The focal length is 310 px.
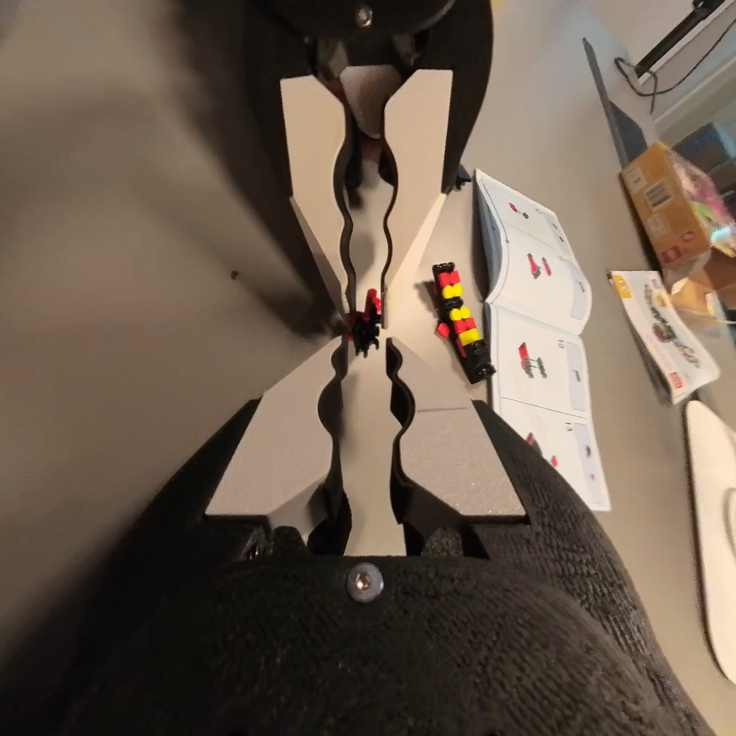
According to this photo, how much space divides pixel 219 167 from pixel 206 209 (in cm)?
2.9

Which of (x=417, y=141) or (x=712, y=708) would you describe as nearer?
(x=417, y=141)

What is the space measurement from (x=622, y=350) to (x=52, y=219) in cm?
40.3

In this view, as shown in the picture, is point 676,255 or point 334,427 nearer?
point 334,427

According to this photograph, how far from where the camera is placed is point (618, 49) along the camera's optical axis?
23.69 inches

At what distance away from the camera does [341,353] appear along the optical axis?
12.3cm

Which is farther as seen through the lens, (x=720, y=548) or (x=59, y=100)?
(x=720, y=548)

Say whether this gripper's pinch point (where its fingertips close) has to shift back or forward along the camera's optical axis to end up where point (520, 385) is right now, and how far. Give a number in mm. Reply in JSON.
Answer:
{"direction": "forward", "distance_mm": 59}

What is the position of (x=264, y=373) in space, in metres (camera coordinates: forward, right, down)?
(0.143, -0.048, 0.003)

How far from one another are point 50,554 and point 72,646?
0.028 meters

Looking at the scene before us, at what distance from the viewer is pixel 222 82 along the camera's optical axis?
0.590 feet

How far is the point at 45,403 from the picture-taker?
108mm

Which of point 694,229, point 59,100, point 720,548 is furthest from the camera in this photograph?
point 694,229

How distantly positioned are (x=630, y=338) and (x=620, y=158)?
0.311 m

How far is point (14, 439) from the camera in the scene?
10.2cm

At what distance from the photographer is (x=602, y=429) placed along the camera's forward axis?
0.792 ft

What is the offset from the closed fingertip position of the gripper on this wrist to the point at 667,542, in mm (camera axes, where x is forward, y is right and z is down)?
(84, 231, 147)

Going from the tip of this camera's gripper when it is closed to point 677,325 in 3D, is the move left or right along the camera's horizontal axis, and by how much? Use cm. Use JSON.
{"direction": "right", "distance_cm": 34.3}

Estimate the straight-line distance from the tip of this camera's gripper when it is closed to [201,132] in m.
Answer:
0.143

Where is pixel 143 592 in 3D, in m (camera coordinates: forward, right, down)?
(0.052, -0.038, 0.038)

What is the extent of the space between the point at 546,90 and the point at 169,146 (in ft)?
1.532

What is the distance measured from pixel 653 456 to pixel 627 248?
0.797 feet

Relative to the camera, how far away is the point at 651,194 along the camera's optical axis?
14.91 inches

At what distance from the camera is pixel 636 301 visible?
323 mm

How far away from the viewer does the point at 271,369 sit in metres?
0.145

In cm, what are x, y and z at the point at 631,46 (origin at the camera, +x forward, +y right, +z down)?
(228.2, 194.5, -237.5)

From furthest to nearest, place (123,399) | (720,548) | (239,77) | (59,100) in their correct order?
(720,548), (239,77), (59,100), (123,399)
